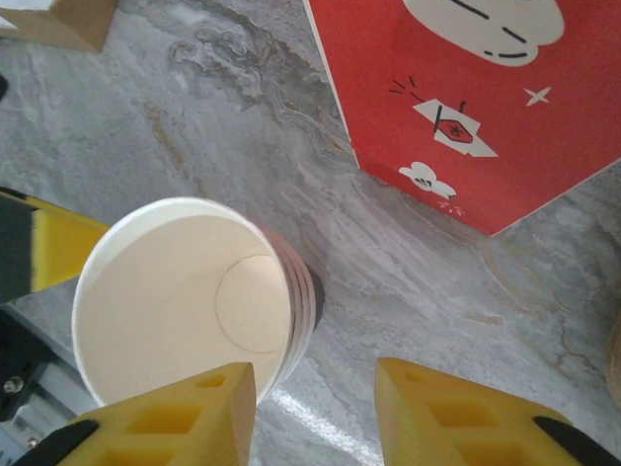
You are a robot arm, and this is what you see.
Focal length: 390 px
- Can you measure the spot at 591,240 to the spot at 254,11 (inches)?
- 12.7 in
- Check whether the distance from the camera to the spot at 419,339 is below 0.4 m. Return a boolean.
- True
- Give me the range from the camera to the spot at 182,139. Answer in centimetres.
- 33.5 cm
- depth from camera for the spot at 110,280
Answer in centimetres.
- 16.2 cm
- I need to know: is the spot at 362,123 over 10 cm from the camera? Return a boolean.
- True
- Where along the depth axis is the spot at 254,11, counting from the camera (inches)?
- 13.3 in
